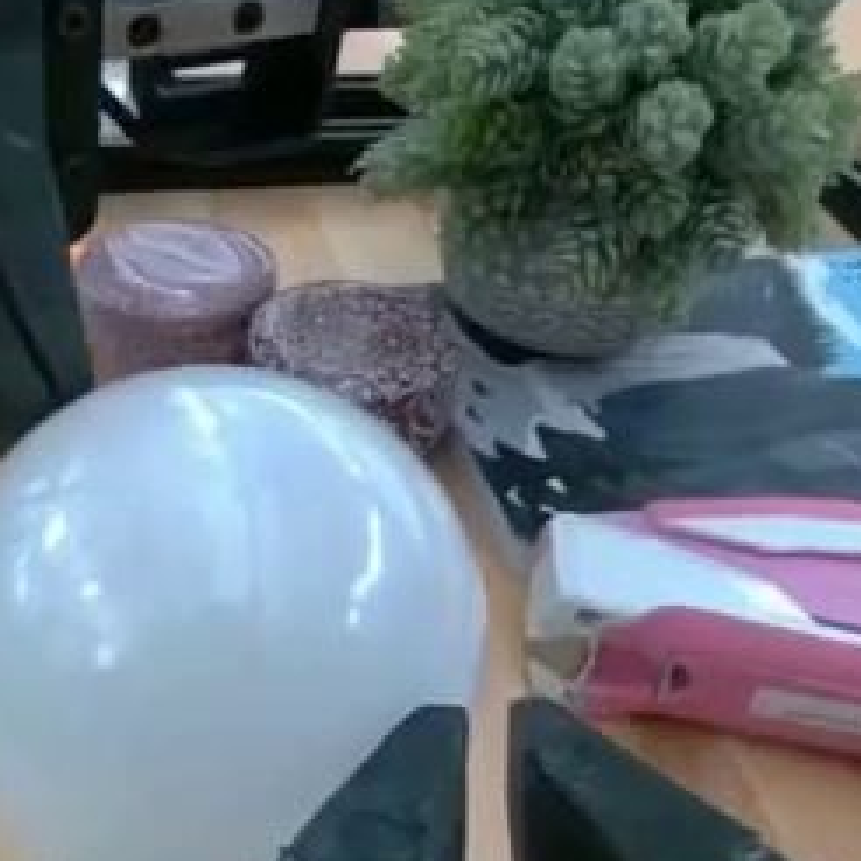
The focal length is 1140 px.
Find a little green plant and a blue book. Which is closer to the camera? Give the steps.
Little green plant: pixel (638, 106), depth ≈ 29.1 cm
Blue book: pixel (834, 386), depth ≈ 38.8 cm
Depths: 29.1 < 38.8
Answer: little green plant
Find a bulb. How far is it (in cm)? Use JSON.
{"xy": [218, 600], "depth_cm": 10.4}
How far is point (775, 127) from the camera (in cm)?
30.4
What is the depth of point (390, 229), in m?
0.467
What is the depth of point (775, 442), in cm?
36.3
